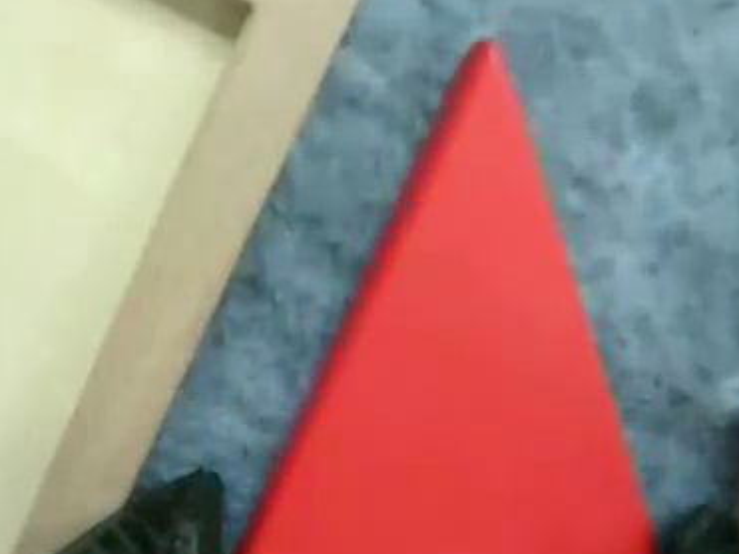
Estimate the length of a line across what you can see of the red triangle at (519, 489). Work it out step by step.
Real size ≈ 4.7 cm
Opposite edges: (313, 396), (654, 551)
Size in pixels = √((654 − 313)² + (551 − 396)²) = 375 px
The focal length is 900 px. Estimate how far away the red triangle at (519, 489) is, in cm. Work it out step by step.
Distance from the camera = focal length × real size / size in pixels = 900 × 4.7 / 375 = 11.3 cm
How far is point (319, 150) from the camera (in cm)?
10.5
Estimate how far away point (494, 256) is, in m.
0.10
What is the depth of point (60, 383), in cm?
11.0
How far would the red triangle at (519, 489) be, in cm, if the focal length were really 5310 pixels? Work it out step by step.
Distance from the camera = focal length × real size / size in pixels = 5310 × 4.7 / 375 = 66.6 cm
